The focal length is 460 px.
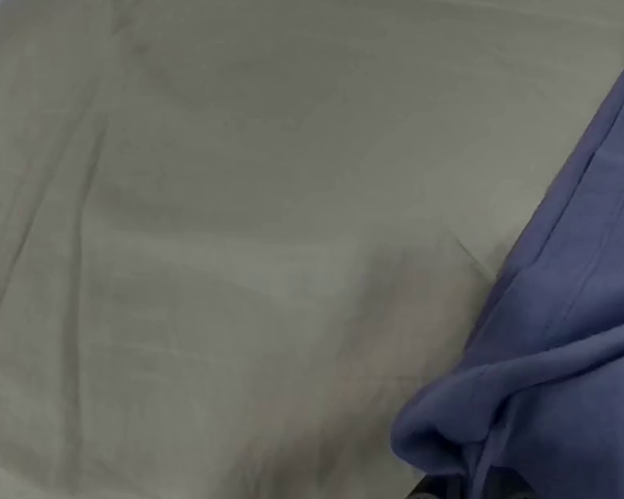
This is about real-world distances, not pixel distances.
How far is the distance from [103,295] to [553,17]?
28.4 cm

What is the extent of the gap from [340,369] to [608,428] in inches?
3.30

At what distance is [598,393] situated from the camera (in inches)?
4.38

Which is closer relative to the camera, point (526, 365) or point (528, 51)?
point (526, 365)

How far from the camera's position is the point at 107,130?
9.44 inches

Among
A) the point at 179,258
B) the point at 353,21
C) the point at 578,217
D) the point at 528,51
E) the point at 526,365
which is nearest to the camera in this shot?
the point at 526,365

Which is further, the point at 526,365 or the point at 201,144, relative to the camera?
the point at 201,144

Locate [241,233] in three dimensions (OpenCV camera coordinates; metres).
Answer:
(-0.027, -0.006, 0.175)

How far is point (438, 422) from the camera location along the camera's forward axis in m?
0.110

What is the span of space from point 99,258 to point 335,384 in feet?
0.384

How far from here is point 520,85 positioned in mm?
195

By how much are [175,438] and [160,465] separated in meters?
0.010

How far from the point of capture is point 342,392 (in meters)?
0.131

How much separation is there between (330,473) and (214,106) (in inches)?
7.12

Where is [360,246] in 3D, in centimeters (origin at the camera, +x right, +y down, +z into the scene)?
(1.7, -0.1, 16.0)

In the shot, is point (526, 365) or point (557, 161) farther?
point (557, 161)

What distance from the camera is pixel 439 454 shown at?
0.354ft

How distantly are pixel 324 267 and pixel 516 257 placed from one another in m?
0.067

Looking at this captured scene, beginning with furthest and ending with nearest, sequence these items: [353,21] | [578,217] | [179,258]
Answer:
[353,21] > [179,258] > [578,217]

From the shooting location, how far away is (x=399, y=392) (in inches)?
5.03

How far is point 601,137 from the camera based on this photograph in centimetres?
16.9

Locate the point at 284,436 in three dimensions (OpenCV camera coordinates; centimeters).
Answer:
(-1.0, 5.4, 12.8)

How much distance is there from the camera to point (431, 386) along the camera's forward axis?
0.121 meters
